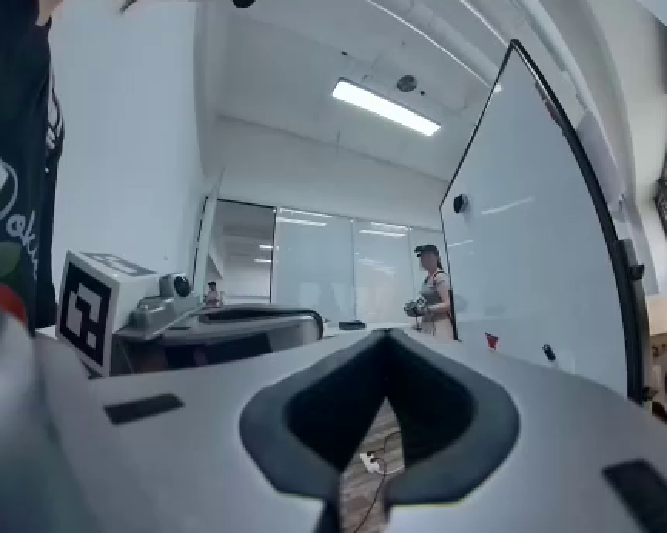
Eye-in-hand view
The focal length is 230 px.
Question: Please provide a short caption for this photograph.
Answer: Low-angle view of a bright indoor workspace

Question: Which of these is closer to the viewer: point (373,262) or the whiteboard at (539,270)? Return JSON.
Answer: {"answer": "whiteboard at (539,270)"}

Question: Would you say point (527,120) is behind point (538,282), depth-wise, from the camera's view? Return JSON.
Answer: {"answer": false}

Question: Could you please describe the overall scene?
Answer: The photograph shows a bright room with white walls, glass panels and a lit ceiling fixture, seen from a low, wide angle. A person wearing a dark cap stands in the background beside a large whiteboard, while part of another person in dark clothing is visible at the left edge. Grey gripper hardware with a dark-edged opening fills the foreground, and a white box with a black marking sits at the left.

Question: Determine whether point (529,256) or point (388,137) is closer to the camera. Return JSON.
Answer: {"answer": "point (529,256)"}

Question: Is it point (239,145) or point (373,253) that's farther from the camera? Return JSON.
Answer: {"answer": "point (373,253)"}

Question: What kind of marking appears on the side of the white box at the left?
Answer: A black-and-white square fiducial-style marker

